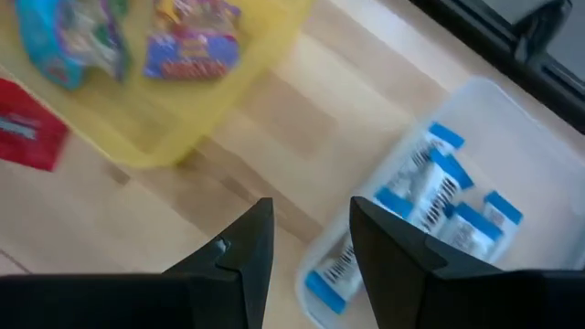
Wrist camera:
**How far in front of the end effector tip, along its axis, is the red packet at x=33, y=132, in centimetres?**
The red packet at x=33, y=132: 10.4 cm.

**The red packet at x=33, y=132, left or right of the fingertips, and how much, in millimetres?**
Approximately 191 mm left.

